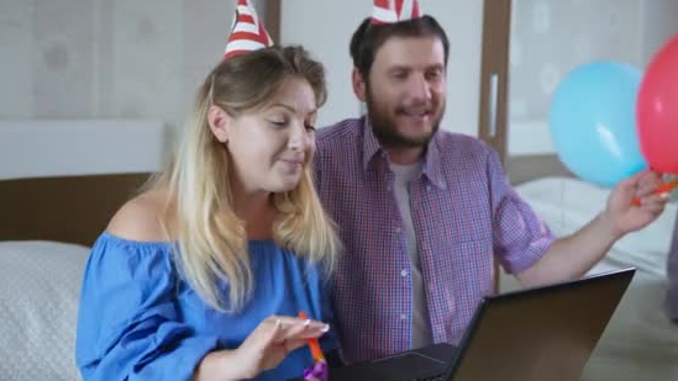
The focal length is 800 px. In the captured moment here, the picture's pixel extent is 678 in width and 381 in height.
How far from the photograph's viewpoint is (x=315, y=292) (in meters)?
1.47

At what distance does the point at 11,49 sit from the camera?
2.06 metres

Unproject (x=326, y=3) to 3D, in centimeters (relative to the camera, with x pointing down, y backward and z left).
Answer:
(-65, -275, 4)

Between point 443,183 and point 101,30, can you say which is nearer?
point 443,183

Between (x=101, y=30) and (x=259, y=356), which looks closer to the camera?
(x=259, y=356)

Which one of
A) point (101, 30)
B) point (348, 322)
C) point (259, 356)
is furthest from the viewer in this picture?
point (101, 30)

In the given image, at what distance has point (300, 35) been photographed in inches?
107

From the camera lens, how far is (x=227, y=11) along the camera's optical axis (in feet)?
8.08

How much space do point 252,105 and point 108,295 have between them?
1.29ft

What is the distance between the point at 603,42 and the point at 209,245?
1820 mm

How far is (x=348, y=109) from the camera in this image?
2803mm

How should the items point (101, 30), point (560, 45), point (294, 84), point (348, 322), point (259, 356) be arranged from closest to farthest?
point (259, 356), point (294, 84), point (348, 322), point (101, 30), point (560, 45)

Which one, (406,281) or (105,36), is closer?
(406,281)

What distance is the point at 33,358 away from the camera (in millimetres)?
1688

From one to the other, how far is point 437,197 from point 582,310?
73 centimetres

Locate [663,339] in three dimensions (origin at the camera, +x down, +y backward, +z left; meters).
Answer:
(0.47, -2.50, -1.02)

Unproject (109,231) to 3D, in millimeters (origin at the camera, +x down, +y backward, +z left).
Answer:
(69, -1360, 389)

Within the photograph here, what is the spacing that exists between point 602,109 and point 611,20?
1.07 metres

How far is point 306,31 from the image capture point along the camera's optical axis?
2729 millimetres

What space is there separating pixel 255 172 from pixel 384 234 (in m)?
0.44

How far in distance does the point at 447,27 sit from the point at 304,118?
1.55 meters

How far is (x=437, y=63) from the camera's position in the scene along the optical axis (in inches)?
71.0

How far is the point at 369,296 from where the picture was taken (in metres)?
1.71
